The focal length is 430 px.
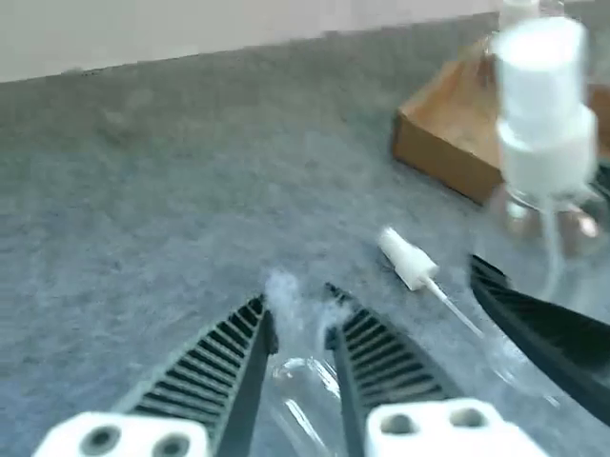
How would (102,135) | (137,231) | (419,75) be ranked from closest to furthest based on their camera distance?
(137,231), (102,135), (419,75)

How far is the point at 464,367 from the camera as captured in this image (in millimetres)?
248

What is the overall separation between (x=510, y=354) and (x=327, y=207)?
0.152 meters

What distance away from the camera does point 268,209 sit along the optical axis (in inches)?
12.52

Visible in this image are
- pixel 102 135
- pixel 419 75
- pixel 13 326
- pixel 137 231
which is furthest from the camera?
pixel 419 75

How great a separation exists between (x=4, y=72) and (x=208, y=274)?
300mm

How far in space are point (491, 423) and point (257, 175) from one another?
0.282 m

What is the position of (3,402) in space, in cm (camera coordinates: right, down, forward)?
(-16.3, 9.6, 23.3)

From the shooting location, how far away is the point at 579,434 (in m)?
0.226

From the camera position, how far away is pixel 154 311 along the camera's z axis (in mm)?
267

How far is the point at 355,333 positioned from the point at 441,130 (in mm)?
301

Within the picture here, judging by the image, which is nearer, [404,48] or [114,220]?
[114,220]

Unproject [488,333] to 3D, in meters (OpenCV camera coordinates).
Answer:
(0.111, 0.065, 0.261)

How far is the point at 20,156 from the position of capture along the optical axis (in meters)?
0.347

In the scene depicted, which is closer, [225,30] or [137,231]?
[137,231]

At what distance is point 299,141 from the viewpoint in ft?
1.195

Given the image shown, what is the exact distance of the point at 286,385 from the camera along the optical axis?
0.787 feet

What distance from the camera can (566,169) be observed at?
0.118 metres

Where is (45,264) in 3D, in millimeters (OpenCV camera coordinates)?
(-172, 25, 287)

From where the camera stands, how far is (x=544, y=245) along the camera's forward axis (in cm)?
13.6

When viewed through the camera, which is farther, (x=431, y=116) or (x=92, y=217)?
(x=431, y=116)

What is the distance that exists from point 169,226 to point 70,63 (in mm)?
225

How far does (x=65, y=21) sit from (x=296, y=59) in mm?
213
